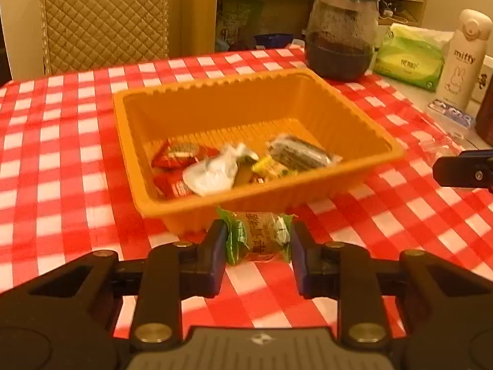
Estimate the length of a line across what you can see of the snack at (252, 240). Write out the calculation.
Physical span ≈ 2.1 cm
Edge pixels: (252, 260), (254, 212)
Span in the image = √((254 - 252)² + (260 - 212)²) = 48 px
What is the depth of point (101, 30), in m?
1.07
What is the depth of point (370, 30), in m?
0.60
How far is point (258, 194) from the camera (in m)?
0.30
